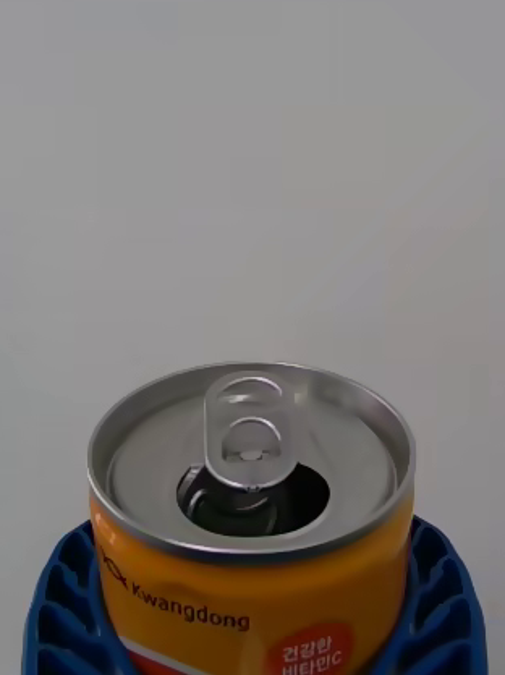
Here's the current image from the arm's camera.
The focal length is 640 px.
Is the spot at pixel column 26, row 445 nearer to the point the photo was taken from than the spot at pixel column 254, row 219?
=> no
Would you say the spot at pixel column 57, row 365 lies more than 200mm from where the camera is?
=> yes
Quick one: depth of the spot at pixel column 42, row 387?
=> 432mm
So how far away from us is the spot at pixel column 254, row 106 in this picture?
=> 278mm
How long would a straight line from the spot at pixel column 57, row 365 to the spot at pixel column 26, row 445 be?
=> 85mm
How much distance separates the camera from the spot at pixel column 15, row 458?
=> 476mm
Find the distance between the spot at pixel column 47, row 350 and the camera.
=> 417mm
